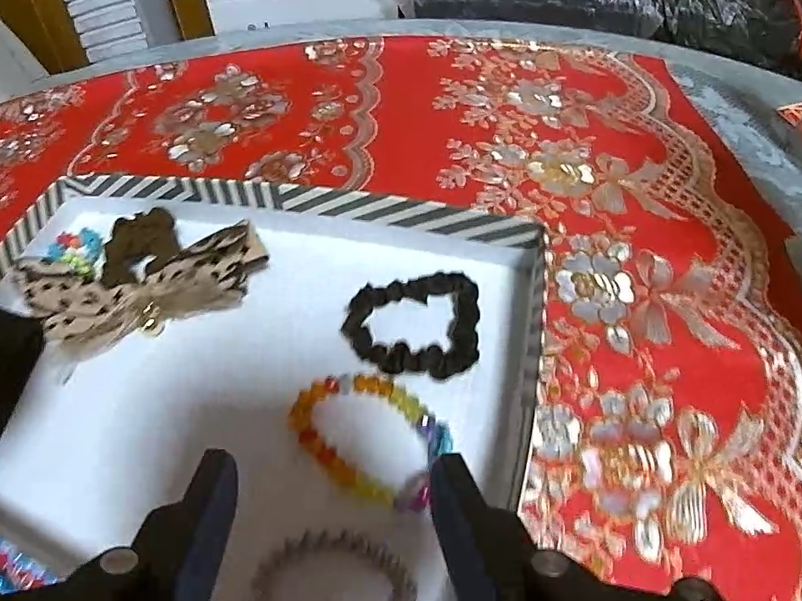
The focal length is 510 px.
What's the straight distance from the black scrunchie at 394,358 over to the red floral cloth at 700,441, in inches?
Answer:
It's about 6.3 in.
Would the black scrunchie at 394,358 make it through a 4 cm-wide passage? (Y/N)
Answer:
N
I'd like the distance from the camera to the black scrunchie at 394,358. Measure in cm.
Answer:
Estimated at 23.8 cm.
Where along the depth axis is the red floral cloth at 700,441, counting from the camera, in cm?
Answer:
Roughly 19.5 cm.
